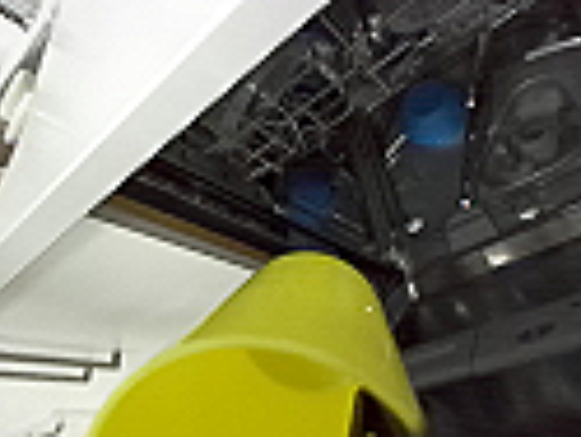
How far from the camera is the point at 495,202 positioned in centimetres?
76.5

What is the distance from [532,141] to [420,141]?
0.249 meters

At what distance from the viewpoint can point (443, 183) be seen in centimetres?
86.3

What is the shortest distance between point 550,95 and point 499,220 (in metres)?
0.251

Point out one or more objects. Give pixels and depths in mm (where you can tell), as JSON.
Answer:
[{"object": "blue bowl", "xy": [434, 113], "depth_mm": 894}, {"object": "dishwasher", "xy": [541, 211]}, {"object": "yellow bowl", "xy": [271, 360]}]

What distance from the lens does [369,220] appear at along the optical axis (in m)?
0.868

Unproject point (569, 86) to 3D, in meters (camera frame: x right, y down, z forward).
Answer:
(0.496, -0.237, 0.709)

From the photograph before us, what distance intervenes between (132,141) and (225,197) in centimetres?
26.0

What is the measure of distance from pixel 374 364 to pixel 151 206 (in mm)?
463

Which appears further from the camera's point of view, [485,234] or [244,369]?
[485,234]

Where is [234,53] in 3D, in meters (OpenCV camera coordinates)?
(-0.034, -0.103, 0.265)

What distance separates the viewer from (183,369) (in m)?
0.118

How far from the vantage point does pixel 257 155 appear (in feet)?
1.879

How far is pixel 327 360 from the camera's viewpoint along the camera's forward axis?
0.088m

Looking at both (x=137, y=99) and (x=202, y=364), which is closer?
(x=202, y=364)

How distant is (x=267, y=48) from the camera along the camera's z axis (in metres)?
0.250

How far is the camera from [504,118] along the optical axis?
2.605 ft

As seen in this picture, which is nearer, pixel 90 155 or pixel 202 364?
pixel 202 364
